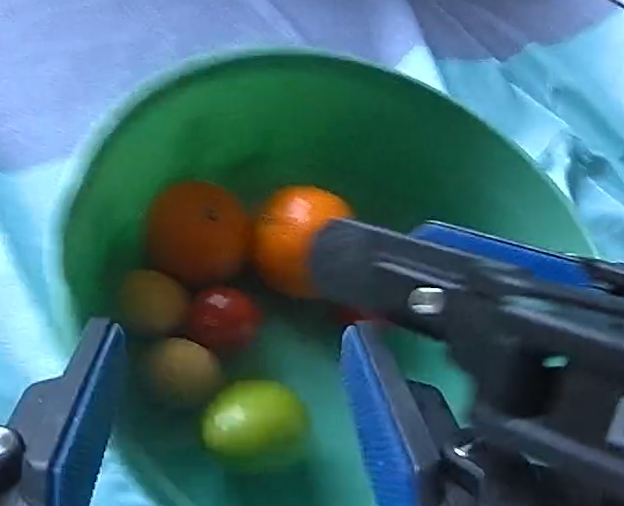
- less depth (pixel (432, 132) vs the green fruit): the green fruit
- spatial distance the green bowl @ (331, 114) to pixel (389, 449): 182 millimetres
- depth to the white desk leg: white desk leg not visible
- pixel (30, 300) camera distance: 167 millimetres
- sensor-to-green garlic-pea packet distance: not in this picture
